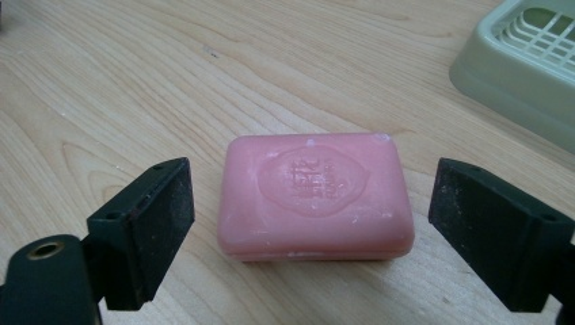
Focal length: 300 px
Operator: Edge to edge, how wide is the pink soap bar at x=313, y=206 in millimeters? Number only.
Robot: 53
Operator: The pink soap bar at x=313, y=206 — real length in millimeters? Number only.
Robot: 74
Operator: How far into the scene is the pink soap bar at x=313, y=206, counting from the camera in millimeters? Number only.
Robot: 114
